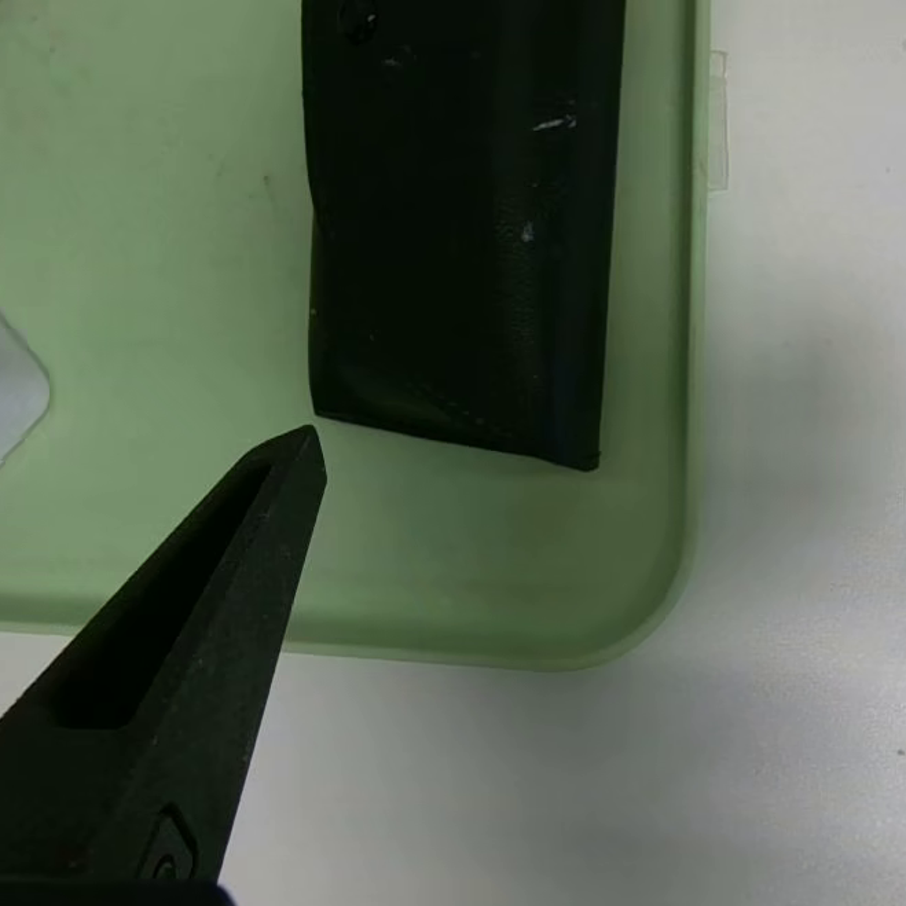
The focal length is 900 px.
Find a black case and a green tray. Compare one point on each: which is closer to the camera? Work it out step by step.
Black case: pixel (458, 85), depth ≈ 17.0 cm
Green tray: pixel (121, 216), depth ≈ 23.0 cm
Comparison: 17.0 < 23.0
Closer to the camera: black case
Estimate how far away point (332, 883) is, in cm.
24.0
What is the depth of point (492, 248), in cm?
17.3
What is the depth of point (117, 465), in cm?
23.8
